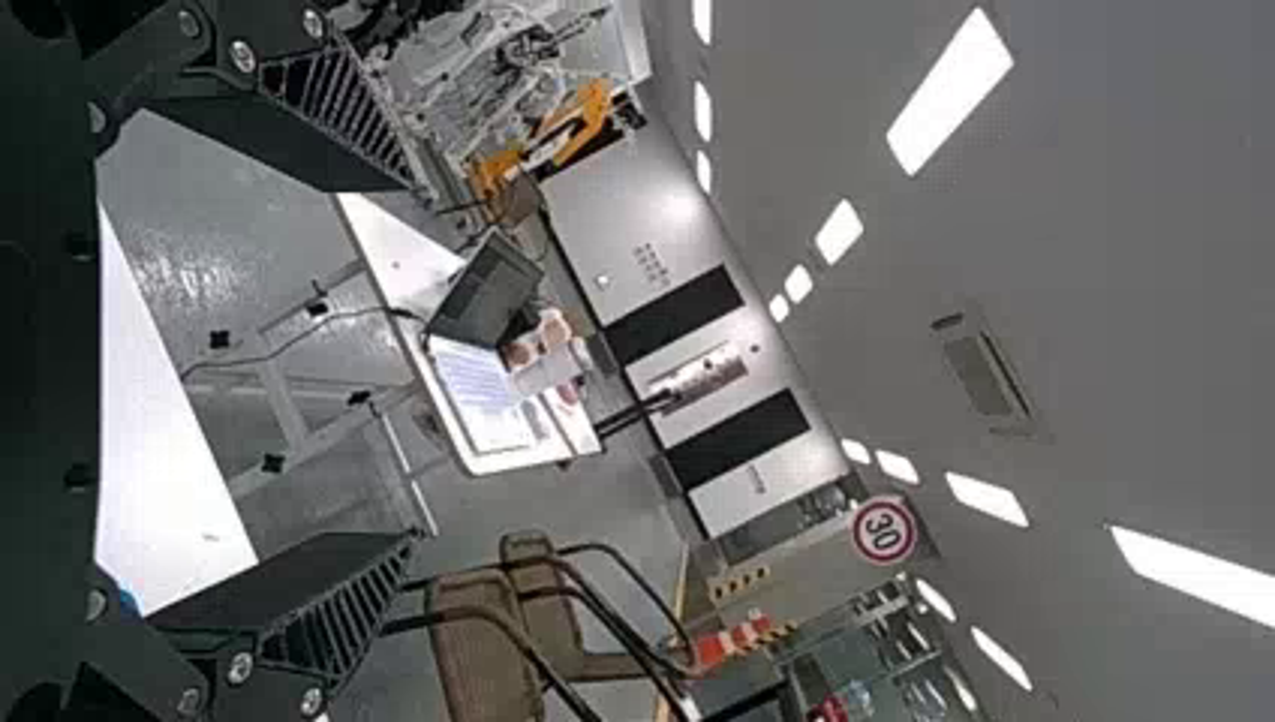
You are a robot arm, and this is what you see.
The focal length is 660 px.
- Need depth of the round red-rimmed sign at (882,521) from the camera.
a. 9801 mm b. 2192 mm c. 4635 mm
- c.
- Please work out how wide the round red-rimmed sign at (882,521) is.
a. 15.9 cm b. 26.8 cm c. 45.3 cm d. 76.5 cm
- c.
